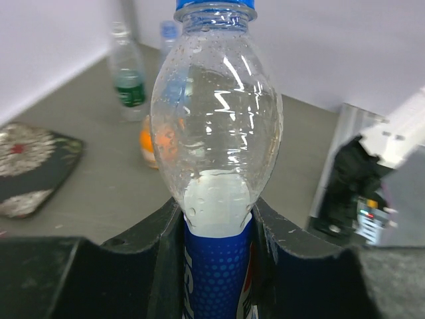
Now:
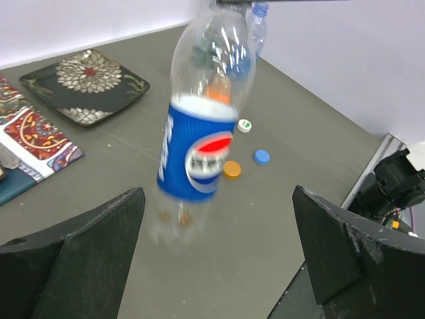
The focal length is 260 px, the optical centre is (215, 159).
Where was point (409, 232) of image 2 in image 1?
[385, 209]
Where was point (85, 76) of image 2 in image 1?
[11, 155]
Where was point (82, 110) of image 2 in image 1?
[18, 198]
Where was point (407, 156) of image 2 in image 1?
[360, 141]
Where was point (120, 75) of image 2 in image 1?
[50, 141]
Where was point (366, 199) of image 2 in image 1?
[335, 189]
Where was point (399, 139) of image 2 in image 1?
[356, 105]
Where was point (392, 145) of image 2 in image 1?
[351, 115]
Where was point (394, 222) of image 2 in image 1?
[372, 202]
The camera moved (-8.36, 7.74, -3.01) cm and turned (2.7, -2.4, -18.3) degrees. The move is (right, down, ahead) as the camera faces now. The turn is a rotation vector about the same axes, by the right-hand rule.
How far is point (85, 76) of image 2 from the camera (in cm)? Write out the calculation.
Match in image 1: (11, 155)
Lens distortion: small
With the camera's turn undone = (11, 155) rotated by (-2.7, 2.4, 18.3) degrees = (38, 107)
Parallax in x = 38 - 85 = -47 px
Pixels from centre = 38 - 215 = -177 px
Depth = (focal length * move right - pixels from centre * move ahead) / parallax = (260 * (-8.36) - (-177) * (-3.01)) / (-47) = (-2173.6 - 532.77) / (-47) = -2706.37 / (-47) = 57.6 cm
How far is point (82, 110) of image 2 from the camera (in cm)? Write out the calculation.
Match in image 1: (18, 198)
Lens distortion: small
With the camera's turn undone = (18, 198) rotated by (-2.7, 2.4, 18.3) degrees = (30, 148)
Parallax in x = 30 - 82 = -52 px
Pixels from centre = 30 - 215 = -185 px
Depth = (focal length * move right - pixels from centre * move ahead) / parallax = (260 * (-8.36) - (-185) * (-3.01)) / (-52) = (-2173.6 - 556.85) / (-52) = -2730.45 / (-52) = 52.5 cm
